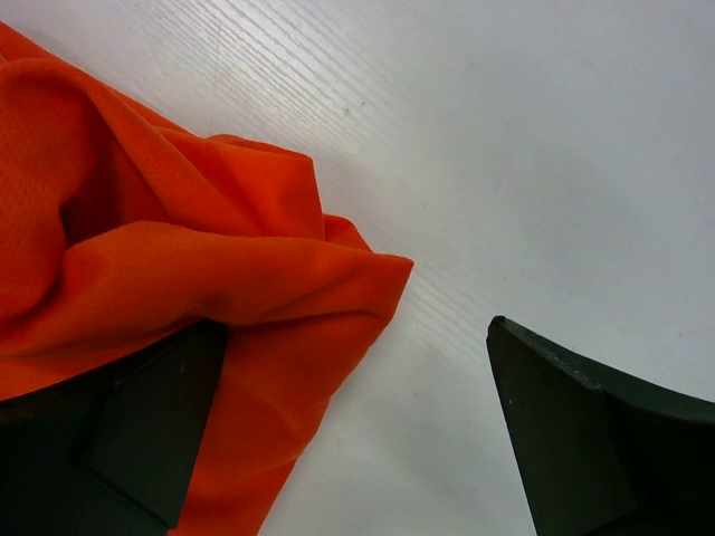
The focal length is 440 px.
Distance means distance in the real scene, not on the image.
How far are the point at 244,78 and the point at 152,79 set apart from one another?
36 mm

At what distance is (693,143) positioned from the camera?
21.9 cm

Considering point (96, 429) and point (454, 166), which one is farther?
point (454, 166)

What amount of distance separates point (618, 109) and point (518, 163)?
2.32 inches

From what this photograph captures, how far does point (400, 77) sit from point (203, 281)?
0.13m

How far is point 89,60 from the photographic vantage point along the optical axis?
0.556 ft

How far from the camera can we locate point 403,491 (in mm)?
205

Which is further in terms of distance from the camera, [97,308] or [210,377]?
[210,377]

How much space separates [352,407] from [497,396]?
0.07 metres

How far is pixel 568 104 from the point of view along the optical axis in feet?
0.68

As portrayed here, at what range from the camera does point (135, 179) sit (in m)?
0.12

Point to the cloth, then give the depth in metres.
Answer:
[169, 257], 0.103 metres

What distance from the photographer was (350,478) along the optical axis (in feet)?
0.66

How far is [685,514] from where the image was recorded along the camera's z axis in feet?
0.20

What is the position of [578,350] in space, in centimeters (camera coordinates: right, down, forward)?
(11.1, 4.1, 21.6)

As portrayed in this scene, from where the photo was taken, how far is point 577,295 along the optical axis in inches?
8.40

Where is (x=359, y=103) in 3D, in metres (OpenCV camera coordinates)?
(0.002, -0.070, 0.189)
